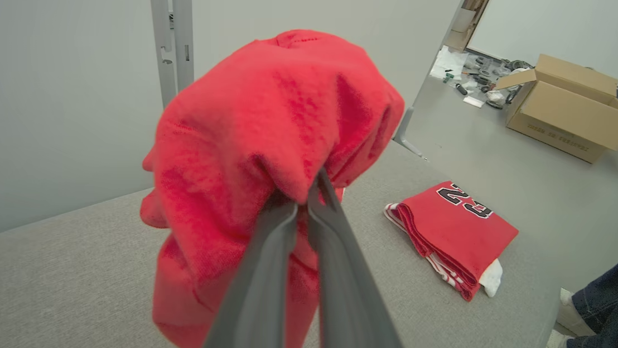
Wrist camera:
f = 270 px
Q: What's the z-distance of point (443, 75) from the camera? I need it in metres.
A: 2.677 m
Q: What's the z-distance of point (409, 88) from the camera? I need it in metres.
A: 1.255 m
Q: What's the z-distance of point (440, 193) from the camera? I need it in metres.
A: 0.534 m
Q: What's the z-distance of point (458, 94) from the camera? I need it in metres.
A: 2.404 m
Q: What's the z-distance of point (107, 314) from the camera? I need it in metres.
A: 0.267 m
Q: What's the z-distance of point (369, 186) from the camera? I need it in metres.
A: 0.526 m
